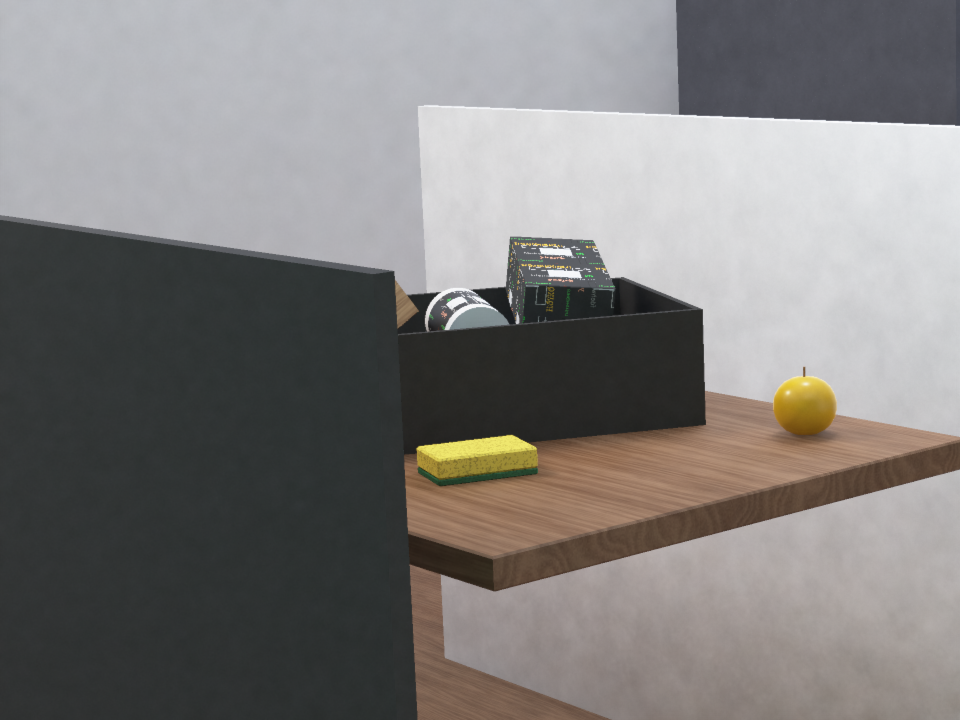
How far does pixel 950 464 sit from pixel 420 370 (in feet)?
1.72

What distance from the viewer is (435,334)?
2.15 metres

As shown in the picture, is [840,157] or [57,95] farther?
[57,95]

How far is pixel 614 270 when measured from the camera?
3.03m

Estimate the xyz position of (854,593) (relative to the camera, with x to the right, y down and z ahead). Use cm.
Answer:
(47.2, 29.5, 275.5)

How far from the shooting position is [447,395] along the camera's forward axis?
2162 millimetres

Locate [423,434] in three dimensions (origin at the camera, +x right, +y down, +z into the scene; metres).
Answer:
(-0.056, 0.074, 2.162)

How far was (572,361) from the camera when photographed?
2.19 meters

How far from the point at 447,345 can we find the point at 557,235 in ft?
3.26

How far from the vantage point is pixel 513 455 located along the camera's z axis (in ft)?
6.70

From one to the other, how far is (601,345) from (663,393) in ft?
0.28

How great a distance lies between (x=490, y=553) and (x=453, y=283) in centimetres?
157.8

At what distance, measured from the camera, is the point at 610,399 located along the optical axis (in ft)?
7.23

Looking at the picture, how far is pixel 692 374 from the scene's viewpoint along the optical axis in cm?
222.2

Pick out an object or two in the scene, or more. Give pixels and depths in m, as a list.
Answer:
- sponge [477,460]: 2.029 m

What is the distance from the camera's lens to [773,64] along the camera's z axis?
15.535ft

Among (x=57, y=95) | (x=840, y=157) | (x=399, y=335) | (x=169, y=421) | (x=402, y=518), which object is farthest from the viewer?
(x=57, y=95)

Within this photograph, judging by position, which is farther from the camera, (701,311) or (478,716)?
(478,716)
